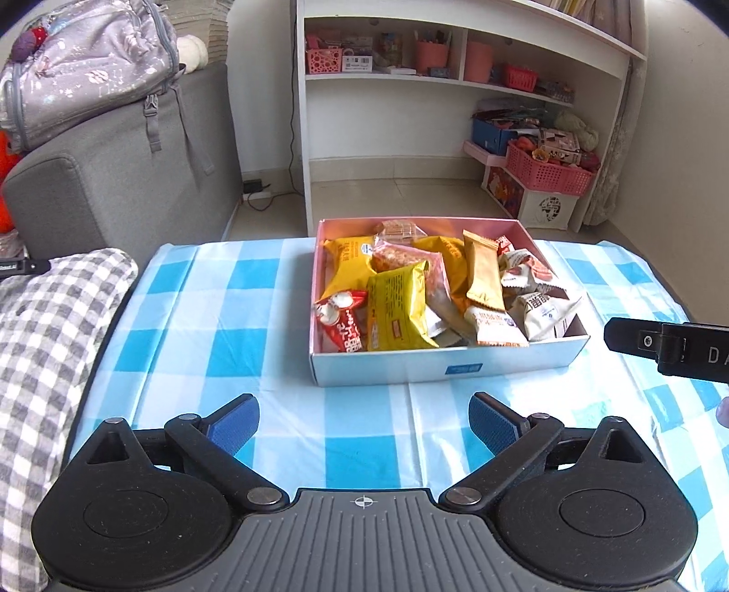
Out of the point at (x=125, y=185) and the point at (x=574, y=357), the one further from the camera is the point at (x=125, y=185).
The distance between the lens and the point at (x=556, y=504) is 0.05 m.
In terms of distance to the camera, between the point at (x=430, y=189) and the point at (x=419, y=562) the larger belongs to the point at (x=430, y=189).
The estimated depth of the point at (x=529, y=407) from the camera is 0.27 m.
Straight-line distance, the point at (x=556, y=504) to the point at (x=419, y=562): 0.03 m.
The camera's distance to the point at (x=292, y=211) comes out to 1.09 m.
